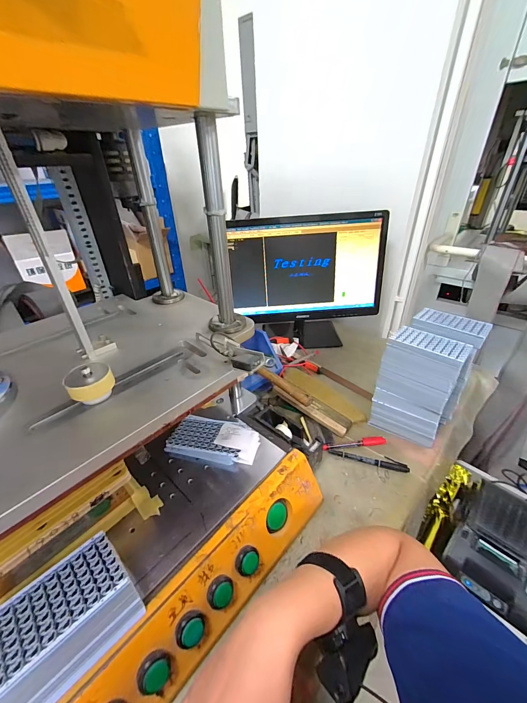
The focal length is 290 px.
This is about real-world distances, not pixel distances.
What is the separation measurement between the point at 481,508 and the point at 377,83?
96.6 centimetres

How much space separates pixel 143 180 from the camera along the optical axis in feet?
1.57

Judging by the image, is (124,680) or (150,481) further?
(150,481)

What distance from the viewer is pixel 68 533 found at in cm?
36.7

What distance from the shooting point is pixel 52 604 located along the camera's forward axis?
0.858ft

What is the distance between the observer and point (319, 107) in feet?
2.65

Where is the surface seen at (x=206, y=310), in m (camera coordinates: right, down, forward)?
(-0.105, -0.077, 0.543)

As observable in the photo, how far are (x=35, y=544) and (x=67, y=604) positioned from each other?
0.313 ft

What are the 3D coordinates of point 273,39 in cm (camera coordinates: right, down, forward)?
(2.6, -83.7, 78.6)

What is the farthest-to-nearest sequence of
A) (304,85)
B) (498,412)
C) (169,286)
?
(498,412) > (304,85) > (169,286)

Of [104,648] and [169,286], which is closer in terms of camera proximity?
[104,648]

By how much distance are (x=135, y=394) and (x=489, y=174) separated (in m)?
1.96

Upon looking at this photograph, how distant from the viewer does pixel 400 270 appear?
0.88 metres

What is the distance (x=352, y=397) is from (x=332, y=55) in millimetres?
848

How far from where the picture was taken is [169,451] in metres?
0.47

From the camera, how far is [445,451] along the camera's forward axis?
0.58m

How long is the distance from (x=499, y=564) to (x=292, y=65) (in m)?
1.23

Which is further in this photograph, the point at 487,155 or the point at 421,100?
the point at 487,155

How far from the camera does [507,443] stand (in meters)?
0.97

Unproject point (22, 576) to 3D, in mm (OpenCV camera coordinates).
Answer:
(-274, 255, 332)

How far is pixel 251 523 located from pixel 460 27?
0.98m

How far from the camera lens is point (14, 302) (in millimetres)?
669

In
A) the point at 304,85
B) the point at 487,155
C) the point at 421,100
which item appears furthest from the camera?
the point at 487,155
